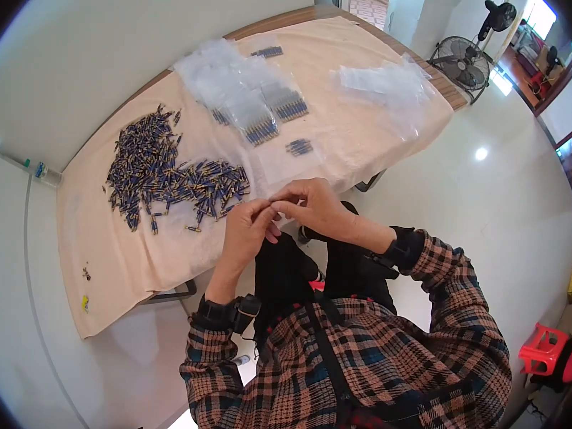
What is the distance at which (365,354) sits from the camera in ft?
0.728

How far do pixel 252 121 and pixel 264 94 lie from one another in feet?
0.258

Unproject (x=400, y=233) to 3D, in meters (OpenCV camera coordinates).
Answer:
(0.171, 0.028, 0.297)

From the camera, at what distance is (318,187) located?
0.301 m

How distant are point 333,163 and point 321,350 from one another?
0.316 meters

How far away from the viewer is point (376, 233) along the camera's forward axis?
0.291 m

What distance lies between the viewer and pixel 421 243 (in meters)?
0.287

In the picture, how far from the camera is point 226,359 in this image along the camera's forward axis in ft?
1.001

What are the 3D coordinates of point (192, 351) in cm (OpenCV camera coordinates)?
(-15.2, 22.2, 28.1)

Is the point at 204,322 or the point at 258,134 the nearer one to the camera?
the point at 204,322

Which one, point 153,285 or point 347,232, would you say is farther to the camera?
point 153,285

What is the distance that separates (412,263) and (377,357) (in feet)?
0.492

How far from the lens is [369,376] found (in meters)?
0.178

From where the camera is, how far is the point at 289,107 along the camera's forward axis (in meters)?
0.442

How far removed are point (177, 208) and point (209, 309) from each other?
0.235m

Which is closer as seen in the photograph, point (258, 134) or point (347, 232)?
point (347, 232)

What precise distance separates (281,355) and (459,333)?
10.23 inches

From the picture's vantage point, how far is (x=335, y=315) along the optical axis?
1.320 ft

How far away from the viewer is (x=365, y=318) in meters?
0.304

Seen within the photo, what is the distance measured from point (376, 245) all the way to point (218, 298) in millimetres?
239

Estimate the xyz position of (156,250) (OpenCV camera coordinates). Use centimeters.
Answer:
(-27.6, 7.5, 40.6)
